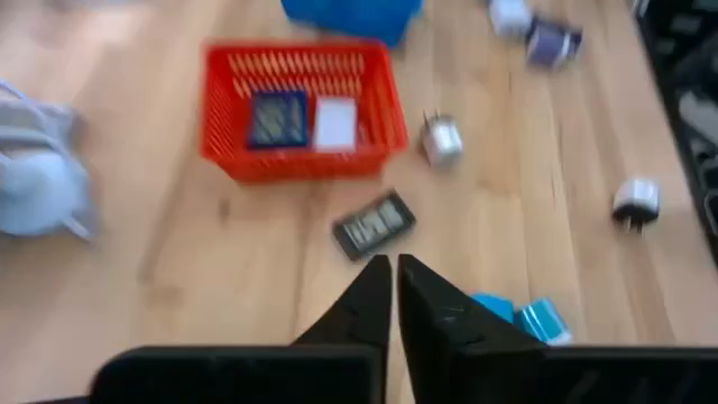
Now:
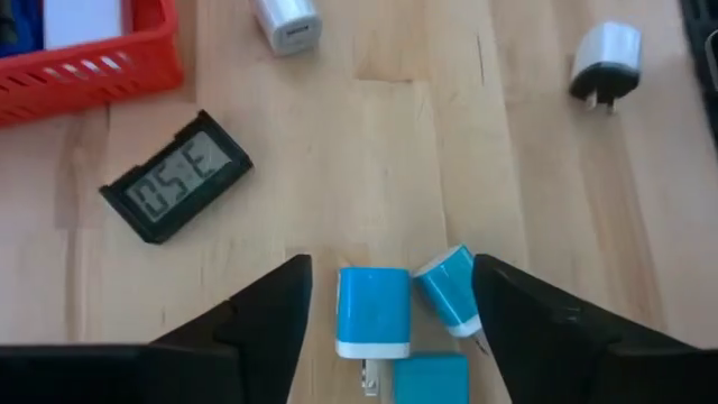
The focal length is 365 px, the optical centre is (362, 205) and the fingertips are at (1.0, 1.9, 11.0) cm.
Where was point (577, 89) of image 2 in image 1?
[617, 215]
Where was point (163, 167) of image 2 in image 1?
[364, 217]
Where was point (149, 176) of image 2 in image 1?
[357, 220]
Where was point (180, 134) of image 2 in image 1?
[375, 200]
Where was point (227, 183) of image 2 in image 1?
[394, 233]
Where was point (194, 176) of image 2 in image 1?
[382, 225]
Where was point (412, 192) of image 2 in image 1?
[508, 260]
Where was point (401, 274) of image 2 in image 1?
[509, 302]
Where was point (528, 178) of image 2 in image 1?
[584, 266]
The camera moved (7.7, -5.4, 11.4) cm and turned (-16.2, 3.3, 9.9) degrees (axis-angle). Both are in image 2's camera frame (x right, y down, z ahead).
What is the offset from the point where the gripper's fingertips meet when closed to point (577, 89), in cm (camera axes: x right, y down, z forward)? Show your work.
In image 1: (617, 215)
Lens distortion: small, but the parallax is too slight for a reliable depth
Depth: about 22.1 cm
Right of the camera: about 13.2 cm
Down from the camera: about -7.1 cm
From the fingertips = (right, down, depth) - fingertips = (13.2, -7.1, 22.1) - (1.0, 1.9, 11.0) = (12.2, -9.0, 11.1) cm
Would closing now pinch that exact spot? no
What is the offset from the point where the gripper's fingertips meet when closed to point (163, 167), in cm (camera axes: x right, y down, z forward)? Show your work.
In image 1: (364, 217)
Lens distortion: small
With the camera's turn undone = (364, 217) rotated by (16.2, -3.3, -9.9) degrees = (336, 114)
Disparity in x = 336 - 163 = 173 px
Pixels from centre = 336 - 362 = -26 px
Depth = (focal length * move right - pixels from centre * move ahead) / disparity = (365 * 7.7 - (-26) * 11.4) / 173 = (2810.5 - (-296.4)) / 173 = 3106.9 / 173 = 18.0 cm
Right of the camera = (x - centre x) * depth / focal length = (163 - 362) * 18.0 / 365 = -9.8 cm
Down from the camera = (y - centre y) * depth / focal length = (167 - 205) * 18.0 / 365 = -1.9 cm
From the fingertips = (right, down, depth) - fingertips = (-9.8, -1.9, 18.0) - (1.0, 1.9, 11.0) = (-10.8, -3.8, 7.0) cm
Would closing now pinch that exact spot? no
